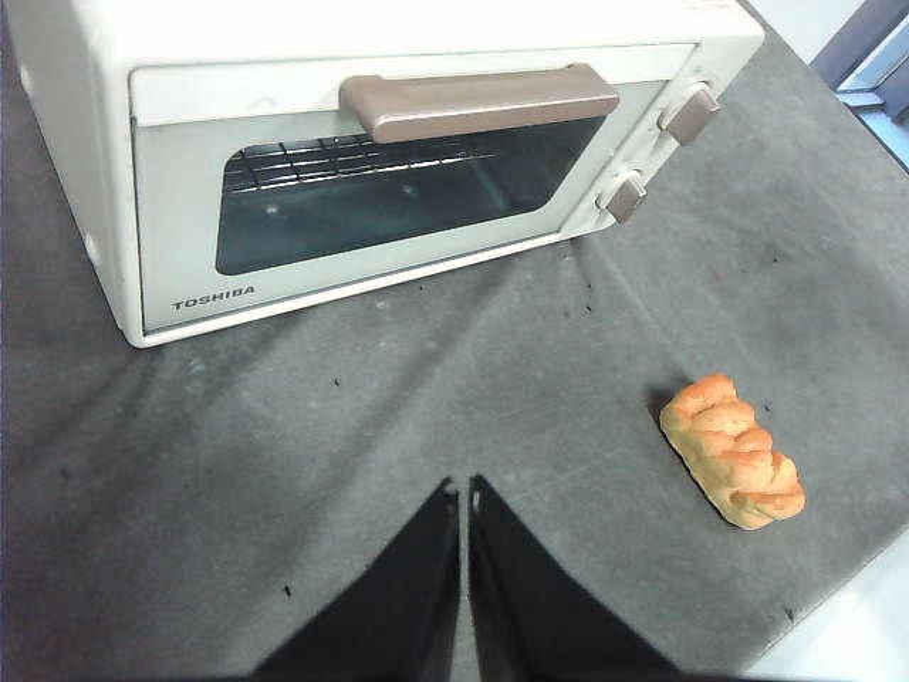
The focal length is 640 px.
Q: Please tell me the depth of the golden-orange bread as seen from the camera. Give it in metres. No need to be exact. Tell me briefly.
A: Somewhere near 0.41 meters.
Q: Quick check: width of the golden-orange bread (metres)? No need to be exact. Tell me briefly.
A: 0.06 meters or so.
